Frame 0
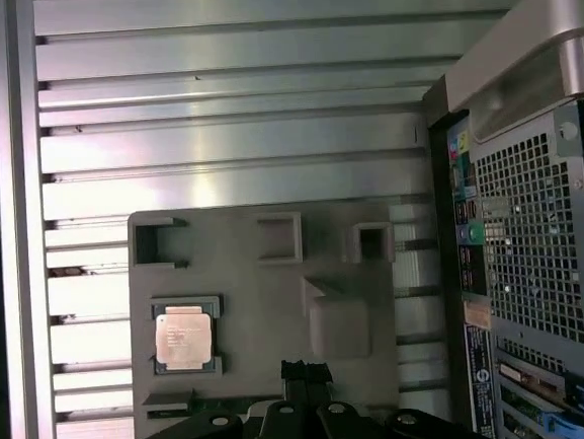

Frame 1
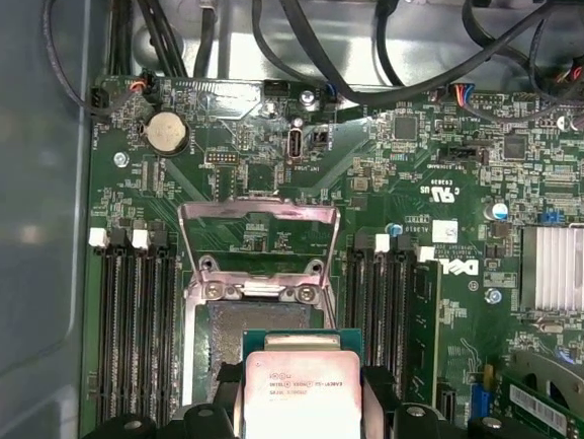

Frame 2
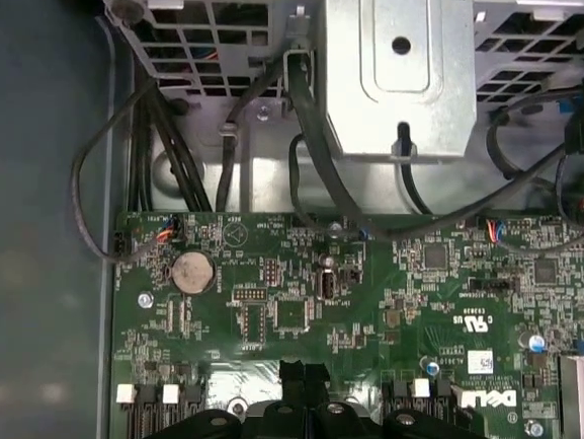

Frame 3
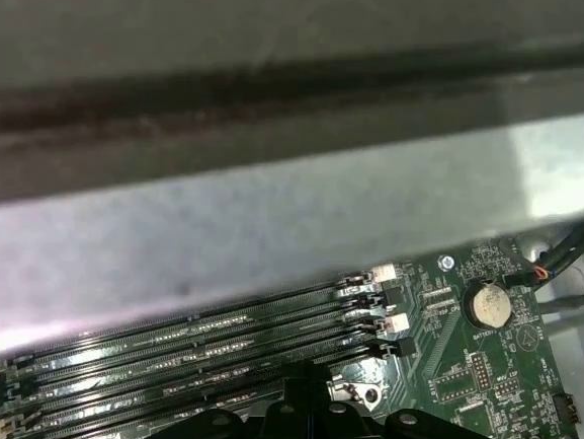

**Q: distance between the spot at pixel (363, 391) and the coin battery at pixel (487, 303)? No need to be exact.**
Approximately 71 millimeters

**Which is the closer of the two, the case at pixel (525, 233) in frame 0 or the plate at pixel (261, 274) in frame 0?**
The case

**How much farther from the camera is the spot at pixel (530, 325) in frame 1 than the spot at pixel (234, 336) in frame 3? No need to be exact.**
49 millimeters

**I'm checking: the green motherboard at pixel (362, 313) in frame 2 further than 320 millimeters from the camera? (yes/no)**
No

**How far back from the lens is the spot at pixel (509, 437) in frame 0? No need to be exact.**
Approximately 305 millimeters

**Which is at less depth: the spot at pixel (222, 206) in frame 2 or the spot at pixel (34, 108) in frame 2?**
The spot at pixel (34, 108) in frame 2

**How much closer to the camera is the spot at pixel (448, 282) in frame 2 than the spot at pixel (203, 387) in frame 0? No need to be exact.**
113 millimeters

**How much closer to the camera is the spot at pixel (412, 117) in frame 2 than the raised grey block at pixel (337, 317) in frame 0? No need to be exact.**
64 millimeters

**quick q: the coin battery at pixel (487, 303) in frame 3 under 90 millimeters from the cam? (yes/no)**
No

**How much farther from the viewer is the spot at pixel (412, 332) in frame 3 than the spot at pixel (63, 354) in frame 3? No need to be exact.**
Approximately 35 millimeters

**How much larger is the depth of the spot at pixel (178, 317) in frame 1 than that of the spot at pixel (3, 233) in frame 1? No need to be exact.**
Approximately 59 millimeters

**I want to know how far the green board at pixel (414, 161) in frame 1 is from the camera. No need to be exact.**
Approximately 213 millimeters

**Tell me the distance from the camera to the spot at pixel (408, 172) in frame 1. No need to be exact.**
Approximately 213 millimeters

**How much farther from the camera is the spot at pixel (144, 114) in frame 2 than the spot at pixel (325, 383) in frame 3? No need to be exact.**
88 millimeters

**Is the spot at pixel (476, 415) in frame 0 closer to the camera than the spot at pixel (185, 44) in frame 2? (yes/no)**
No

